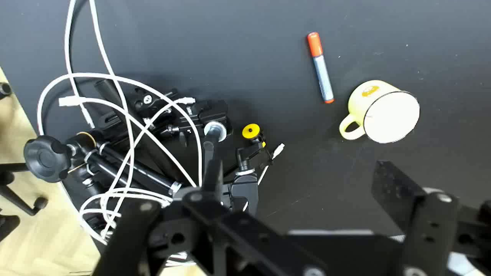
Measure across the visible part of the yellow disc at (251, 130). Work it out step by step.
Physical size ~ 3.4 cm
Edge pixels: (242, 135), (259, 127)
Size in the image = sqrt((259 - 242)**2 + (135 - 127)**2) = 19 px
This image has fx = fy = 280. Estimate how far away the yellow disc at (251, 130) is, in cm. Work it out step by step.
Distance = focal length * physical size / size in the image = 280 * 3.4 / 19 = 50.1 cm
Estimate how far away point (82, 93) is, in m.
0.503
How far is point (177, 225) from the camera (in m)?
0.111
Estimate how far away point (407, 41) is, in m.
0.497
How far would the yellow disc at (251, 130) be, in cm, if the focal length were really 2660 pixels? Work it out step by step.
Distance = focal length * physical size / size in the image = 2660 * 3.4 / 19 = 476.0 cm
